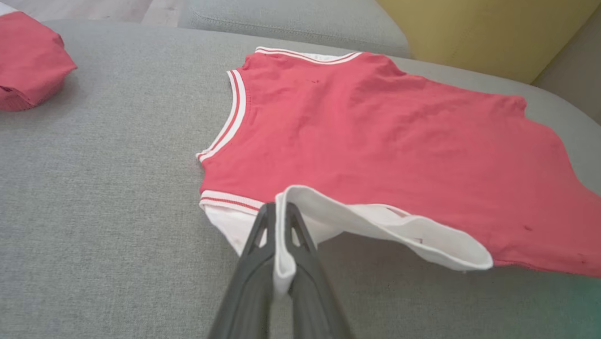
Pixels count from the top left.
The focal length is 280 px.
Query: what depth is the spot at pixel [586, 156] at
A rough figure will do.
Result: About 0.43 m.
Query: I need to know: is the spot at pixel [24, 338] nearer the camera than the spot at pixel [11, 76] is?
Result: Yes.
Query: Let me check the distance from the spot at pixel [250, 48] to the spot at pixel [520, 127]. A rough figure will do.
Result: About 0.40 m.
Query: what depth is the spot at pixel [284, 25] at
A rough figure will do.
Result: About 0.61 m.
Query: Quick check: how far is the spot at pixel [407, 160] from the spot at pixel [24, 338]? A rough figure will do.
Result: About 0.34 m.
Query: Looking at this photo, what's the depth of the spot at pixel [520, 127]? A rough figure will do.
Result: About 0.40 m.
